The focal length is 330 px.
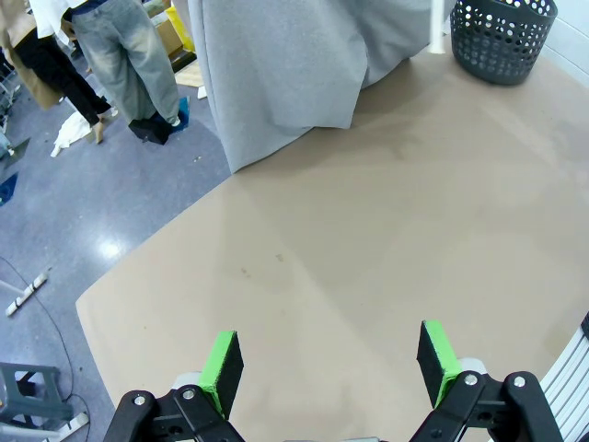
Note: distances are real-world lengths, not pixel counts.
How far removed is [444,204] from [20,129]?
393.6 centimetres

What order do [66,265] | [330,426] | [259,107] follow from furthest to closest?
[66,265] > [259,107] > [330,426]

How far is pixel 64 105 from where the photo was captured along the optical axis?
251.2cm

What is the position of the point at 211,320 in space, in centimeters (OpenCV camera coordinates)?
(-12.2, 14.3, 47.3)

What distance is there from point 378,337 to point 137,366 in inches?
14.64

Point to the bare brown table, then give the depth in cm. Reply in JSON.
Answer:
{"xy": [387, 231], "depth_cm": 48.1}

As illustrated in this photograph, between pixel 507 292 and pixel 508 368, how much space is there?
0.360ft

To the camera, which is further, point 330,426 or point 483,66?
point 483,66

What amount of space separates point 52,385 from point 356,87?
185.4cm

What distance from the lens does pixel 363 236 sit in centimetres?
48.6

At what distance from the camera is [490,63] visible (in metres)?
0.527

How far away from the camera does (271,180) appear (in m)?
0.561

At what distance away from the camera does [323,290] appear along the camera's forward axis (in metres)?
0.462

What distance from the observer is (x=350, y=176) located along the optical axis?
53.5 cm

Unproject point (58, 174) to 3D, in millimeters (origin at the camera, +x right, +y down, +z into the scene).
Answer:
(-1763, -380, 2050)

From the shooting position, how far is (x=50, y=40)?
1.471 metres

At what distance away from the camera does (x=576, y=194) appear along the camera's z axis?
1.421 ft

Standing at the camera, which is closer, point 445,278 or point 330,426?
point 330,426
